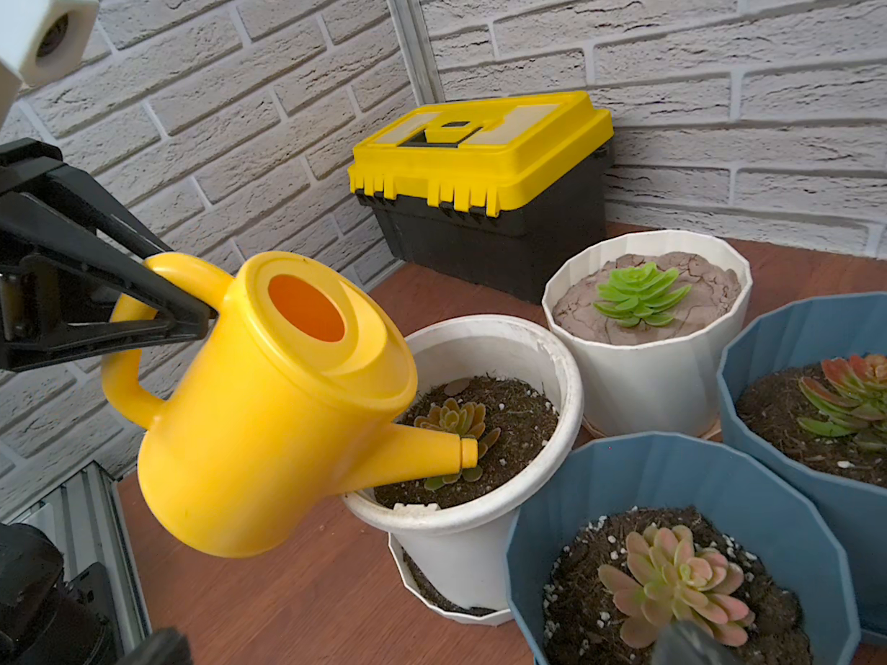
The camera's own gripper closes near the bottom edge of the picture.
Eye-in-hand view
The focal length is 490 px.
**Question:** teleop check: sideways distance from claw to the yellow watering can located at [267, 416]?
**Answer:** Left: 6.7 cm.

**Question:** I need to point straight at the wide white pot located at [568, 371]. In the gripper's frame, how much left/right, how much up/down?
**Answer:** Right: 8.0 cm and down: 3.6 cm.

